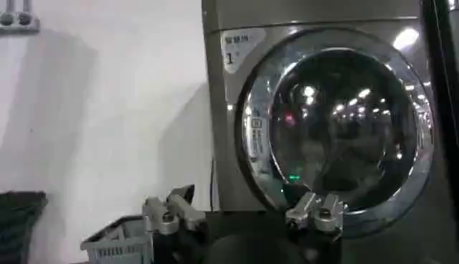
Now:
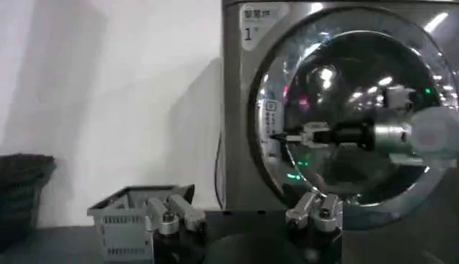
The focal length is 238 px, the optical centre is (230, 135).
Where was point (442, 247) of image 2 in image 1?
[441, 253]
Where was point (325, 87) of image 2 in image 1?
[308, 102]
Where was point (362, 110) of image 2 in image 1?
[346, 121]
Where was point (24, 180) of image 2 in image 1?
[13, 218]
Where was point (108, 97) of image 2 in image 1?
[100, 128]
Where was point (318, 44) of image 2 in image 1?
[296, 63]
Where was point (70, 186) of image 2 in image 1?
[63, 221]
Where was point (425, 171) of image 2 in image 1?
[409, 174]
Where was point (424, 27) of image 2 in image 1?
[392, 43]
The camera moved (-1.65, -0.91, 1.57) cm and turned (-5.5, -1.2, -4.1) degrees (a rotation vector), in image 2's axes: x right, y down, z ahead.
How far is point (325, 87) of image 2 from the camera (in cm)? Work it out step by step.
Match in image 1: (308, 102)
Lens distortion: small
Without the rotation = (308, 102) rotated by (5.5, 1.2, 4.1) degrees = (318, 84)
Parallax in x = 318 - 325 = -7 px, too small to triangulate
Depth ~ 63.3 cm
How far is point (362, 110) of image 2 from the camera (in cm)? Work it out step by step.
Match in image 1: (346, 121)
Lens distortion: small
Without the rotation = (346, 121) rotated by (5.5, 1.2, 4.1) degrees = (355, 106)
Parallax in x = 355 - 362 = -7 px, too small to triangulate
Depth ~ 64.9 cm
